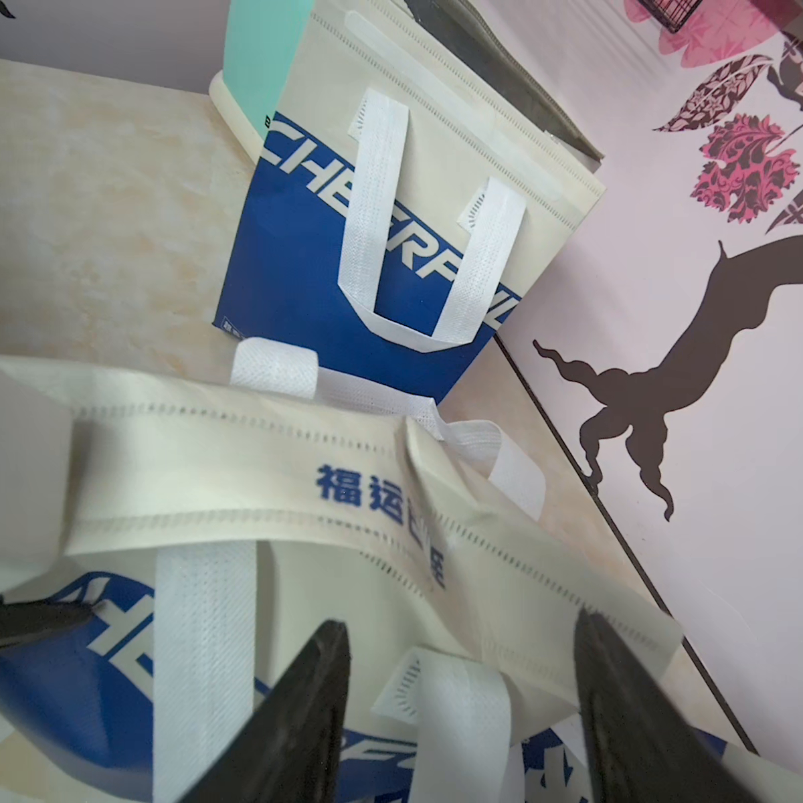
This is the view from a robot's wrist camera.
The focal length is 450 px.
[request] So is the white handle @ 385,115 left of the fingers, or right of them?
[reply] Left
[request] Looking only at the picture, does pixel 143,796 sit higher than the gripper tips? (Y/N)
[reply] N
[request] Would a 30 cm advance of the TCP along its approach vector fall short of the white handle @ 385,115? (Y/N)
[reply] N
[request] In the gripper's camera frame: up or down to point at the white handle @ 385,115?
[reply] Up
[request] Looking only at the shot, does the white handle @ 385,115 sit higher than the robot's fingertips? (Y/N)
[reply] Y
